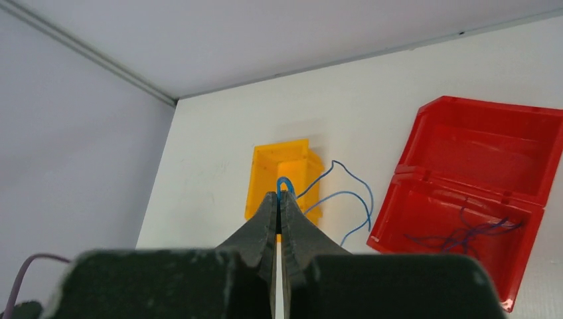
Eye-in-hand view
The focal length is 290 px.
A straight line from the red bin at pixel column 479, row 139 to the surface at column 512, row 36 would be 0.191 m long.
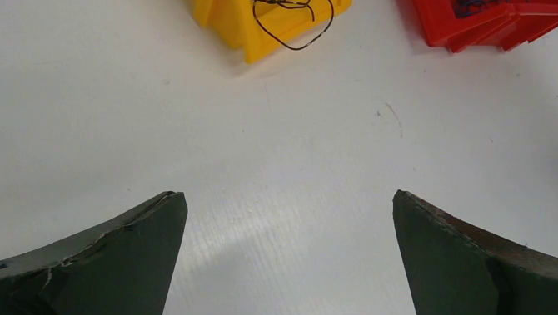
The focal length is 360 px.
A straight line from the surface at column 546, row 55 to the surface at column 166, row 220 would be 0.513 m long.
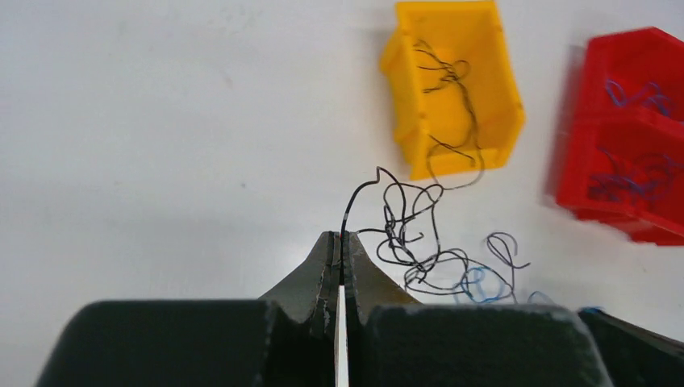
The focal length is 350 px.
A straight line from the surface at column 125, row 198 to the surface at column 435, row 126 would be 0.351 m long.
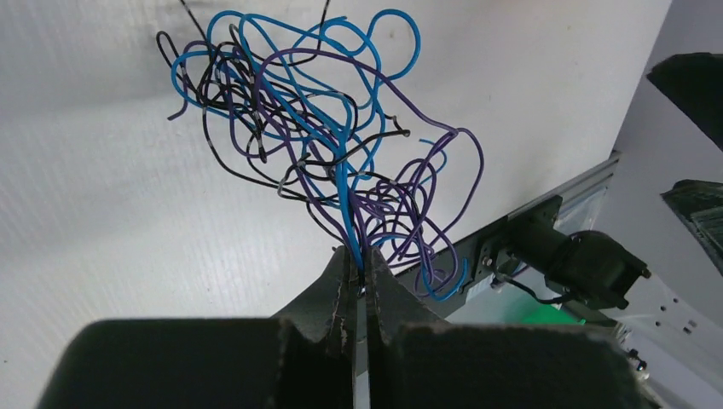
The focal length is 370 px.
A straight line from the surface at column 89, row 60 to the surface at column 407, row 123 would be 0.204 m long.
